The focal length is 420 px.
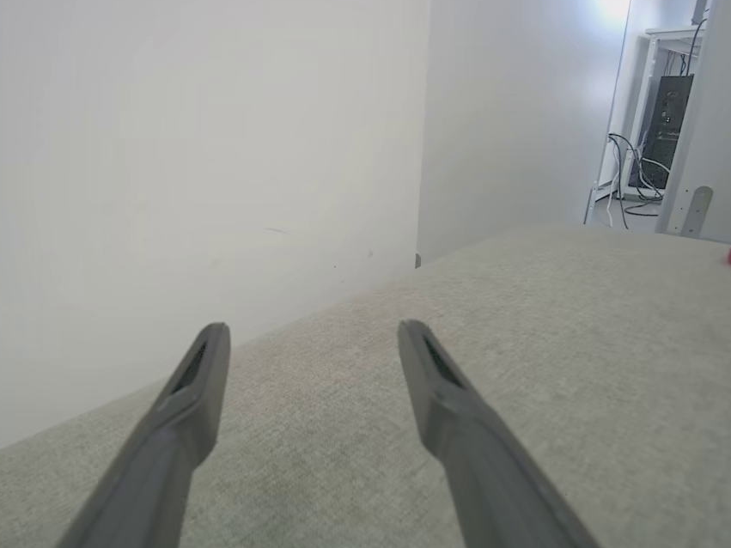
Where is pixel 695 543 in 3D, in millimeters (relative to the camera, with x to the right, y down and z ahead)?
(97, 79, 133)

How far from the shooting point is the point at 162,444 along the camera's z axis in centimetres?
6.8

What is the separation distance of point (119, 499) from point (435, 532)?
0.108 meters

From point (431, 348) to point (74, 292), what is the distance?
305 millimetres

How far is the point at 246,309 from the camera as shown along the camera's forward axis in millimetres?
421

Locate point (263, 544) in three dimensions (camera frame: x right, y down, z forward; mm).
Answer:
(-32, 85, 131)

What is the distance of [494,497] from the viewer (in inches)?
2.61

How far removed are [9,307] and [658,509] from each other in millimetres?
361

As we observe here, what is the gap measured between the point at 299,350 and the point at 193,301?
17.9 cm

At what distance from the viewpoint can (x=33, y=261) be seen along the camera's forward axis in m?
0.270

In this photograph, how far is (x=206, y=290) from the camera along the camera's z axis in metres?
0.383

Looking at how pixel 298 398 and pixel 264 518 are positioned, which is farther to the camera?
pixel 298 398

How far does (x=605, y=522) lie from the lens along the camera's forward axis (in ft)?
0.457

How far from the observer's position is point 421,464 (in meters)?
0.160

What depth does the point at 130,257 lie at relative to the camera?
0.322 m

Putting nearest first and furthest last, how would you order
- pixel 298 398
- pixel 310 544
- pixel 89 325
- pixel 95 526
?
pixel 95 526 → pixel 310 544 → pixel 298 398 → pixel 89 325

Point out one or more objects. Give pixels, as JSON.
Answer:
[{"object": "black computer-looking box", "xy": [667, 124]}]

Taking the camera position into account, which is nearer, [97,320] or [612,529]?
[612,529]
